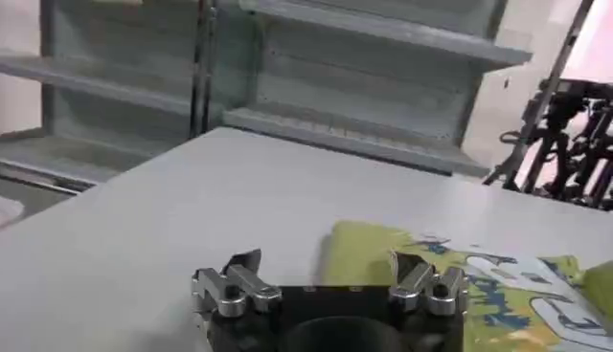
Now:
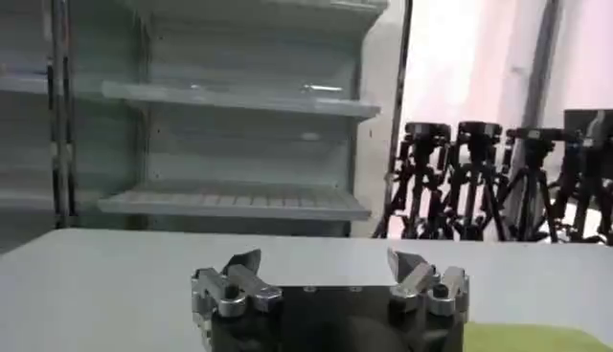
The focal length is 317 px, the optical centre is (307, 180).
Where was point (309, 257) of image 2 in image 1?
[468, 198]
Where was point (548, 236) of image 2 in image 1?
out of view
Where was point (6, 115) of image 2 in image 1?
[143, 20]
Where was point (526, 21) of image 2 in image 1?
out of view
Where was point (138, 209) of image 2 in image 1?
[256, 125]
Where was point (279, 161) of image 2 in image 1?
[388, 101]
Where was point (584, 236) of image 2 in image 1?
out of view
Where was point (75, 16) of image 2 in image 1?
out of view
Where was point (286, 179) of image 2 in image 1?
[392, 121]
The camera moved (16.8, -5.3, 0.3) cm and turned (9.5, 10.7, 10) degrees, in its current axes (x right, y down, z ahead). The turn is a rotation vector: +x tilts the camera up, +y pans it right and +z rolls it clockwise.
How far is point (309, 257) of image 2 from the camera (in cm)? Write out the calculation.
Same point in image 1: (468, 198)
Lens distortion: small
With the camera's turn undone = (468, 198) rotated by (-9.5, -10.7, -10) degrees = (406, 226)
Disparity in x = 406 - 309 = 97 px
Pixels from centre = 406 - 307 = 99 px
Depth = (focal length × move right - pixels from centre × move ahead) / disparity = (317 × 16.8 - 99 × 0.3) / 97 = (5325.6 - 29.7) / 97 = 5295.9 / 97 = 54.6 cm
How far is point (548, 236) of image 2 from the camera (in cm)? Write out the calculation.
Same point in image 1: out of view, so can't triangulate
Estimated depth ≈ 131.6 cm
